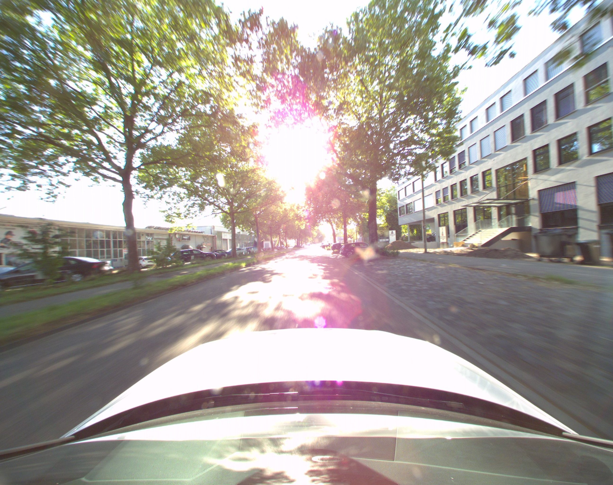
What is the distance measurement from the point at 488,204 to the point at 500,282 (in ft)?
64.4

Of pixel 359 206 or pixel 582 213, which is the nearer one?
pixel 582 213

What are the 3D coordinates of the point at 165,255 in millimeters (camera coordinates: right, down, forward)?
(-10351, 1041, 16318)

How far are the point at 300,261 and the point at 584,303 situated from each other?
16.4m

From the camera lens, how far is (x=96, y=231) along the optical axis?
28295mm

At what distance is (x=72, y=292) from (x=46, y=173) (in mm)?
7750

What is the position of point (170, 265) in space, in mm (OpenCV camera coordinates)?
(-10459, 1801, 17119)

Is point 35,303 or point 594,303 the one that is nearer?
point 594,303

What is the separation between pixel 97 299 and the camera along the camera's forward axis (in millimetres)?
6745

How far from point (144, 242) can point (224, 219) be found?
582 inches

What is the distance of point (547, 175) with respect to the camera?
56.8ft

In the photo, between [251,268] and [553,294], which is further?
[251,268]

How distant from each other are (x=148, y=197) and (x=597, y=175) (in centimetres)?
3006

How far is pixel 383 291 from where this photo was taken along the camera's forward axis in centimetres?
695

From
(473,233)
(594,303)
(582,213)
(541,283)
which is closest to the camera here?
(594,303)

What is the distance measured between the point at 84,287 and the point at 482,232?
27.6 meters

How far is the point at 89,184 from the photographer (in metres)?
15.9

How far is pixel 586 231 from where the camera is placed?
1505cm

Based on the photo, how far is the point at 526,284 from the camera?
6.22 meters

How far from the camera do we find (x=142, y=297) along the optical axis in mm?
7202

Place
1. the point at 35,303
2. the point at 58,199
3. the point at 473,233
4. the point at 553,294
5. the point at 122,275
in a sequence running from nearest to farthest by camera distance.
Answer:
1. the point at 553,294
2. the point at 35,303
3. the point at 122,275
4. the point at 58,199
5. the point at 473,233

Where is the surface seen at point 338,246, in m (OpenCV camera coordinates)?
(4.83, 0.90, 40.76)

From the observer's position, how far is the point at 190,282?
10018mm
